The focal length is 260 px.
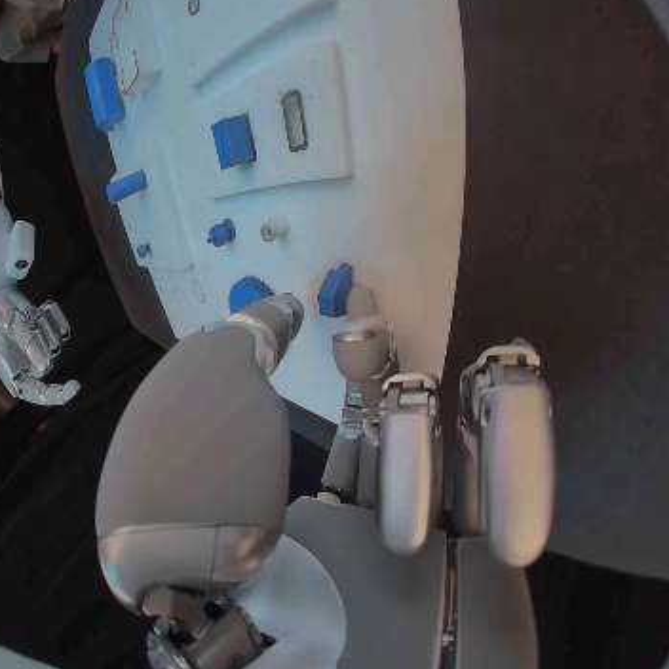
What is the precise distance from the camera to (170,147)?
0.555 feet

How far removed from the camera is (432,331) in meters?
0.15

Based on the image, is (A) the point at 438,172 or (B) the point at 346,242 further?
(B) the point at 346,242

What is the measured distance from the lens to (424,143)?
3.88 inches

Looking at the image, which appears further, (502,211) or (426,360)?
(426,360)

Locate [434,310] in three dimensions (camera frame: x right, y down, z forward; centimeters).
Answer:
(5.7, -1.1, 14.2)

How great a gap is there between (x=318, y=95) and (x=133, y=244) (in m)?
0.32

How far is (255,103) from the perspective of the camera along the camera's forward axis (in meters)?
0.12

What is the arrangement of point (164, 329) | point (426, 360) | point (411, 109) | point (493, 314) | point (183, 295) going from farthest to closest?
1. point (164, 329)
2. point (183, 295)
3. point (426, 360)
4. point (493, 314)
5. point (411, 109)

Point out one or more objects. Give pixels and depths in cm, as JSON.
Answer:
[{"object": "peg", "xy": [337, 289], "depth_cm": 14.6}, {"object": "gear", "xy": [244, 293], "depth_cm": 20.0}]

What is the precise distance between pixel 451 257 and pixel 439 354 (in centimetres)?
5.3

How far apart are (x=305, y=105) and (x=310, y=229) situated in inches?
2.41

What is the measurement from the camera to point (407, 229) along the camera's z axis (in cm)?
12.5

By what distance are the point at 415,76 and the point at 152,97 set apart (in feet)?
0.69

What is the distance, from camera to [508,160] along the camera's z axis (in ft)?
0.28

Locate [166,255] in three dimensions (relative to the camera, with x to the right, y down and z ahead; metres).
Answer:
(-0.184, -0.073, 0.243)

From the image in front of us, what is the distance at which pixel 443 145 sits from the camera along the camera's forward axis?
0.10 m

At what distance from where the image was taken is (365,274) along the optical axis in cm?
15.3
